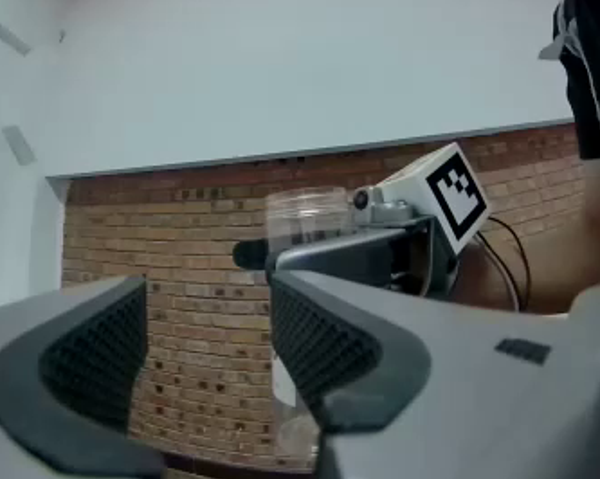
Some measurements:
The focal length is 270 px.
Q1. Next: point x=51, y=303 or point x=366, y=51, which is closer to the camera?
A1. point x=51, y=303

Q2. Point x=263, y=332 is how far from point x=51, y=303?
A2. roughly 1.115 metres

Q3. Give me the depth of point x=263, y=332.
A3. roughly 1.131 metres

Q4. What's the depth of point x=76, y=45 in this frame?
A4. roughly 0.902 metres

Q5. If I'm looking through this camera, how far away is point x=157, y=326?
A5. roughly 1.117 metres

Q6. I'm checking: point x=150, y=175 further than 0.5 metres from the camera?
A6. yep

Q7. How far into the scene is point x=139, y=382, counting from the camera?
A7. roughly 1.121 metres

